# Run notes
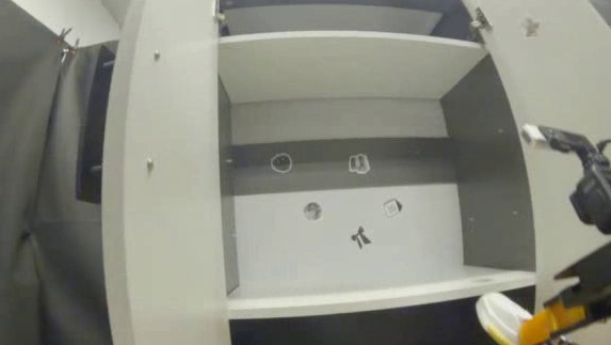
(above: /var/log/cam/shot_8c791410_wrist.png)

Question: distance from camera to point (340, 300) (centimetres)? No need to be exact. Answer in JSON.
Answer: {"value_cm": 40}

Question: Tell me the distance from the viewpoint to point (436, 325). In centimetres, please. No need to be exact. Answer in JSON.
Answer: {"value_cm": 60}

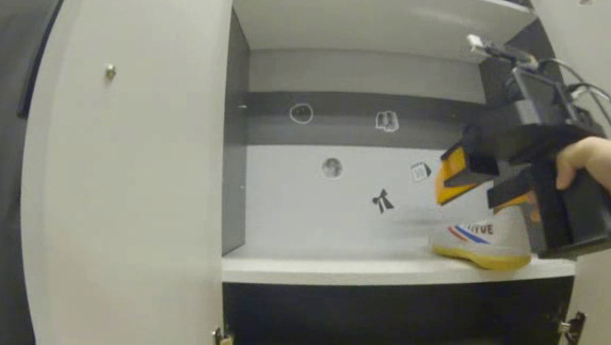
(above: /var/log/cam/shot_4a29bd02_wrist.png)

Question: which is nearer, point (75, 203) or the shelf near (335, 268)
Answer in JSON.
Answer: {"value": "point (75, 203)"}

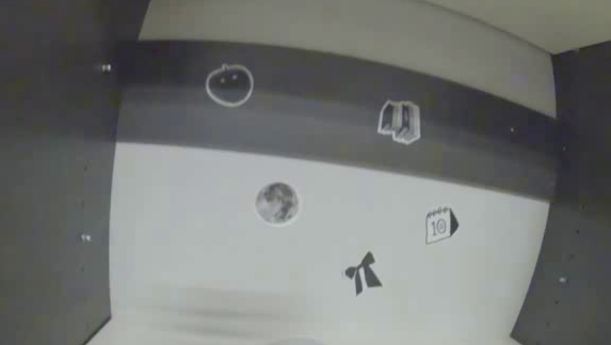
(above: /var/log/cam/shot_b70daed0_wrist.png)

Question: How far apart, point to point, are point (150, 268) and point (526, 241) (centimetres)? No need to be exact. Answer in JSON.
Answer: {"value_cm": 48}

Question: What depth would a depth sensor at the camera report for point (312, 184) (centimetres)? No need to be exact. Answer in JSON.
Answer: {"value_cm": 34}

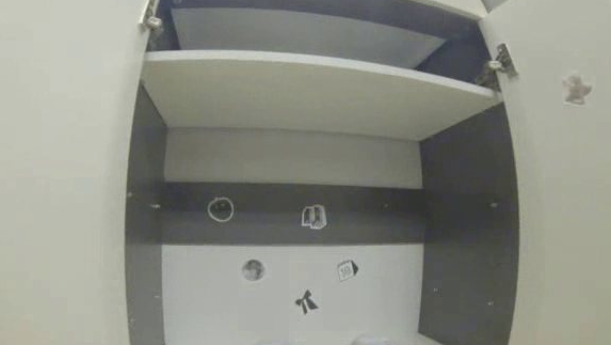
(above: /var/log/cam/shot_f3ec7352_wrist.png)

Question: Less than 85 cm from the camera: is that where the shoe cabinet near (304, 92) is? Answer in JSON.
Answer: {"value": true}

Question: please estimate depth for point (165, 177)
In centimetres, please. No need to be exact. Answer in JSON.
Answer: {"value_cm": 58}

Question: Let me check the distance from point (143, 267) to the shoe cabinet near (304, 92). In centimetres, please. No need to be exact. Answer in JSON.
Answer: {"value_cm": 37}

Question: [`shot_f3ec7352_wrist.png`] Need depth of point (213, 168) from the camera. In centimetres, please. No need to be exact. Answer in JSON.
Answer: {"value_cm": 61}

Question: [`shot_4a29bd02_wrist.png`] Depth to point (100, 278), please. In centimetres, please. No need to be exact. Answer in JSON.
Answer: {"value_cm": 13}

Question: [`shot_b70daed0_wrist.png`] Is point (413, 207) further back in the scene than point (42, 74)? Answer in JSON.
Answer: {"value": true}

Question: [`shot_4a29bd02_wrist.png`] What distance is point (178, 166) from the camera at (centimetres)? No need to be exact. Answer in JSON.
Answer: {"value_cm": 25}

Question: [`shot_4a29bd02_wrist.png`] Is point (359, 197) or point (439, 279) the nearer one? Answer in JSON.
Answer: {"value": "point (439, 279)"}

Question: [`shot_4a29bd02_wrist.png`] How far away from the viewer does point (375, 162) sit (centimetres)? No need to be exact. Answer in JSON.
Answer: {"value_cm": 62}

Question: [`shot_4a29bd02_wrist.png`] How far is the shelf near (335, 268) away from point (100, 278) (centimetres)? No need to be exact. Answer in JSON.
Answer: {"value_cm": 26}

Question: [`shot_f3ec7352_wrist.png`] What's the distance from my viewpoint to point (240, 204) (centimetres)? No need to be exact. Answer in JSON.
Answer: {"value_cm": 61}

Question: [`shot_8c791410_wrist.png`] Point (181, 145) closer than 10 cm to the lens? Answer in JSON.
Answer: {"value": false}

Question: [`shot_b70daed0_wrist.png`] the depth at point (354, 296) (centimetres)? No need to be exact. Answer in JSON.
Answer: {"value_cm": 36}

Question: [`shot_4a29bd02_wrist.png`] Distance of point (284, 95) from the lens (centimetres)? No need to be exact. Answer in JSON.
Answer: {"value_cm": 64}

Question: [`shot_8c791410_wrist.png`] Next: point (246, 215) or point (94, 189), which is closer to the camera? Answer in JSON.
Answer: {"value": "point (94, 189)"}

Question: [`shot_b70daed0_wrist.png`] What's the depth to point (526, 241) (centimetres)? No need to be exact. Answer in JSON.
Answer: {"value_cm": 40}

